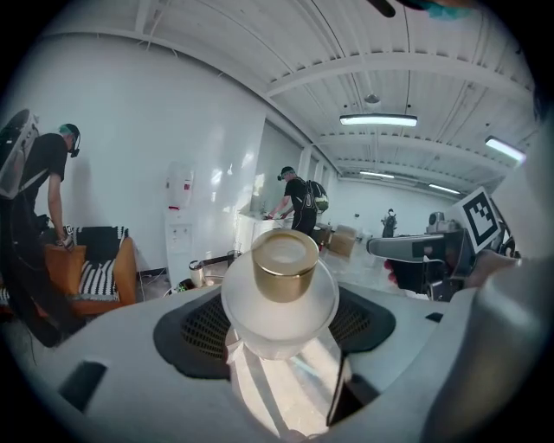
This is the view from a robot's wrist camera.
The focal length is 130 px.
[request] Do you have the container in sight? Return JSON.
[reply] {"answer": true}
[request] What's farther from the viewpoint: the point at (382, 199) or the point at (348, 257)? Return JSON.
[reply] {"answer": "point at (382, 199)"}
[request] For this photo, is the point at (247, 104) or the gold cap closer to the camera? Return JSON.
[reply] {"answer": "gold cap"}
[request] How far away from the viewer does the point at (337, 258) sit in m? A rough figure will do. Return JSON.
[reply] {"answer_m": 2.8}
